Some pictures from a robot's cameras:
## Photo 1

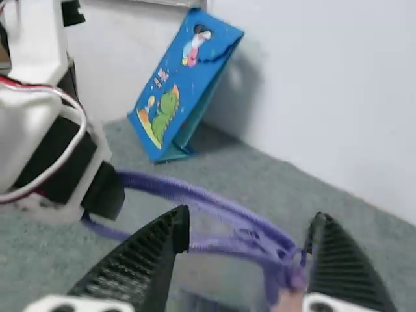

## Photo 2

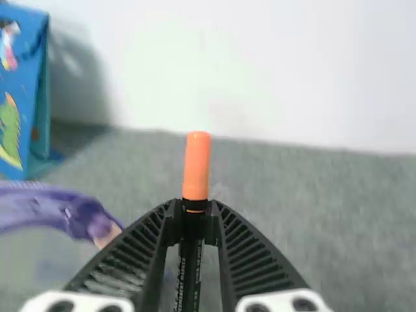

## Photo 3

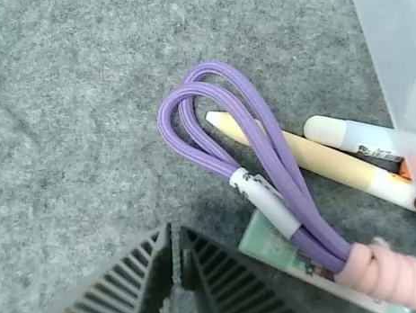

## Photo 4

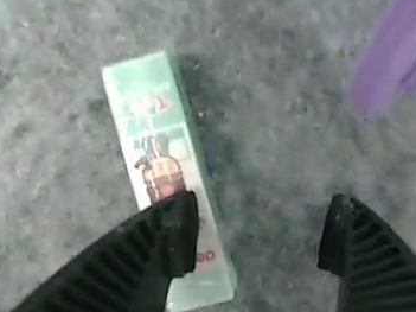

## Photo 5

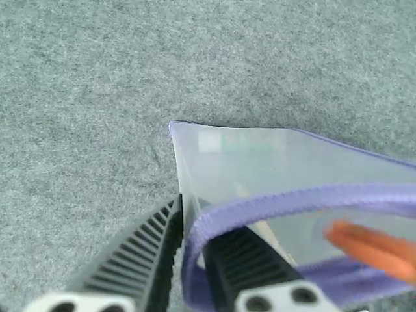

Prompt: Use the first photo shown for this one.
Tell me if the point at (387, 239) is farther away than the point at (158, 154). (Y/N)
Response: N.

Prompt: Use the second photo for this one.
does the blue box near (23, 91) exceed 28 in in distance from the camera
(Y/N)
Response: N.

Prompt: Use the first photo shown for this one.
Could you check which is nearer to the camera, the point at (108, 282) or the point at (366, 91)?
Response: point at (108, 282)

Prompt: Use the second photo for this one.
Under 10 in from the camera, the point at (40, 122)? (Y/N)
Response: N.

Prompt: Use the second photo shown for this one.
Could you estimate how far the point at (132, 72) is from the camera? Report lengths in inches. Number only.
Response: 19.6

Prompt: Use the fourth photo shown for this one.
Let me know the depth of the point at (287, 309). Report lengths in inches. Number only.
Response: 5.3

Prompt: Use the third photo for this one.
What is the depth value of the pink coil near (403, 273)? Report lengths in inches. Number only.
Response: 4.7

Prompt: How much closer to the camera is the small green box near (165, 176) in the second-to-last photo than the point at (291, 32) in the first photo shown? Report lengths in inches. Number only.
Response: 12.9

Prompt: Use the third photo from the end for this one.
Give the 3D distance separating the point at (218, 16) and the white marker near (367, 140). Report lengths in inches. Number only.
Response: 3.4

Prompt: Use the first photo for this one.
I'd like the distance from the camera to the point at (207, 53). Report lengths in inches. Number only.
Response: 19.1

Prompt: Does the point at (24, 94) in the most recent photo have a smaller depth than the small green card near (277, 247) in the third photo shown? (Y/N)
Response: N.

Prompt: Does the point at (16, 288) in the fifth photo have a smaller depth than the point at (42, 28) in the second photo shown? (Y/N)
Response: Y.

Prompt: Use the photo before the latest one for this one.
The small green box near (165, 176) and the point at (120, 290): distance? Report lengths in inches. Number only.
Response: 1.3

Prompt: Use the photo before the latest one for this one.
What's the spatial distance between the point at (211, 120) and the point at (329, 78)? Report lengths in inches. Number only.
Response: 1.2

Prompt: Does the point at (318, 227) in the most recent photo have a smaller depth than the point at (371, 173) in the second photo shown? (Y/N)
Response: Y.

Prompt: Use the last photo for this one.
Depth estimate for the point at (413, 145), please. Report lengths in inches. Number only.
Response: 13.0

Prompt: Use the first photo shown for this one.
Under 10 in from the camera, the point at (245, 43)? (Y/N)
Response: N.

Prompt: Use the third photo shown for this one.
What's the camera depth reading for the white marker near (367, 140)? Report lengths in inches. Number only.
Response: 6.3

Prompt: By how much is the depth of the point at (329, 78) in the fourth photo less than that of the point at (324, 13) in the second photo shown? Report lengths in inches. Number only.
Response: 8.8

